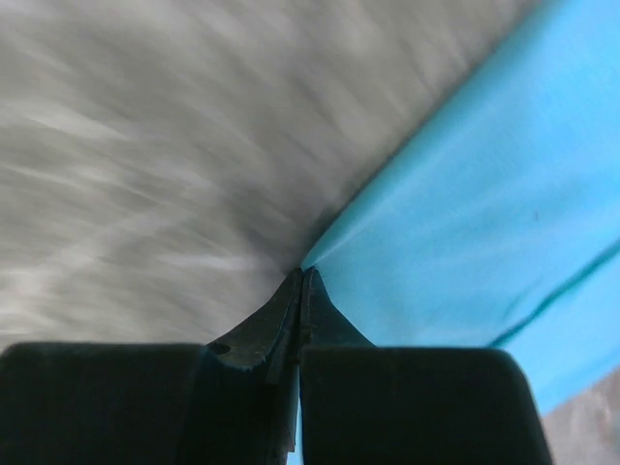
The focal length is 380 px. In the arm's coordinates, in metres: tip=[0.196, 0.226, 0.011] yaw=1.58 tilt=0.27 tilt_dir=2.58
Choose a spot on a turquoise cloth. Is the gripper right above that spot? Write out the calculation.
Turquoise cloth: pixel (480, 241)
Going straight down, the gripper lands at: (303, 273)
Gap right in the image ≈ 0.074 m
Gap up in the image ≈ 0.006 m
Image right, in the arm's axes = (cos(yaw), sin(yaw)) = (cos(1.58), sin(1.58)) = (-0.009, 1.000)
Image up, in the arm's axes = (-sin(yaw), cos(yaw)) = (-1.000, -0.009)
Move = gap right × image right + gap up × image up = 0.074 × (-0.009, 1.000) + 0.006 × (-1.000, -0.009) = (-0.007, 0.074) m
Goal = tip + move = (0.196, 0.226) + (-0.007, 0.074) = (0.189, 0.300) m
Length of the move = √((-0.007)² + 0.074²) = 0.074 m
Lined up (within 0.02 m)? 0.074 ≥ 0.02, so no
